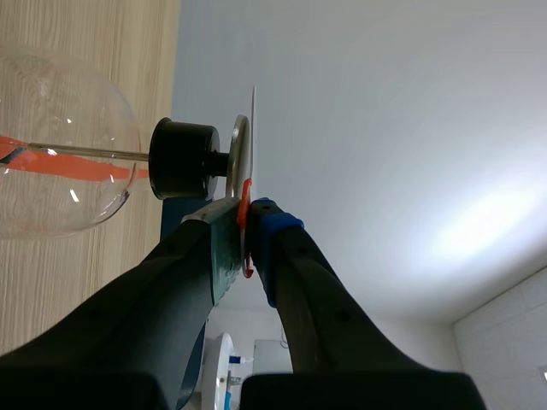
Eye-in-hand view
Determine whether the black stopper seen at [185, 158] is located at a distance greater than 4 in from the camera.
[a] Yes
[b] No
[a] Yes

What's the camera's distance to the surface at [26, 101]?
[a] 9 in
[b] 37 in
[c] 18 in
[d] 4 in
[a] 9 in

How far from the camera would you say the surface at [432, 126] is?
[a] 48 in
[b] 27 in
[a] 48 in

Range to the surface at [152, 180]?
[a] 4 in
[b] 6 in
[b] 6 in

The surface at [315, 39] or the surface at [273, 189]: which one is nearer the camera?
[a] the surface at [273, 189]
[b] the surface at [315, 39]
[b] the surface at [315, 39]

